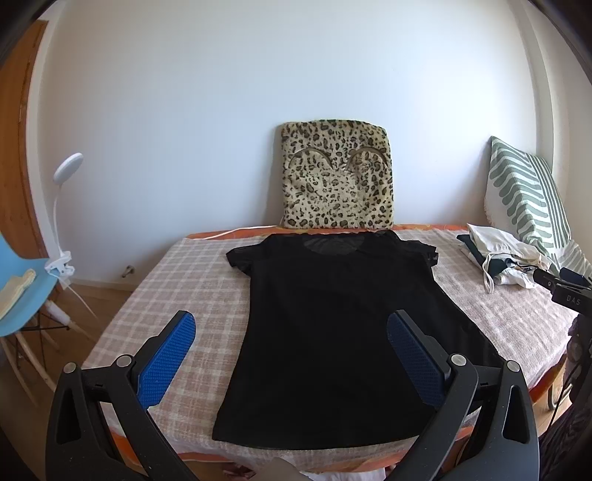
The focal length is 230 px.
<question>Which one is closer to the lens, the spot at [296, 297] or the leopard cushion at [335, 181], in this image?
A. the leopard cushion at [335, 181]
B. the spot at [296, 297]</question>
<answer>B</answer>
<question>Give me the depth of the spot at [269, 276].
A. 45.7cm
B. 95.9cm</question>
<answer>A</answer>
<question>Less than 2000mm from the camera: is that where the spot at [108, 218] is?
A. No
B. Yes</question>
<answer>B</answer>
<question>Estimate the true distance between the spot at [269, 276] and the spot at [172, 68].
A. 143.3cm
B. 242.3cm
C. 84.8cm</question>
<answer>C</answer>
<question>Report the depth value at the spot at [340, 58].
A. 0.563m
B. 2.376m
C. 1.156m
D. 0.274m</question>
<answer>A</answer>
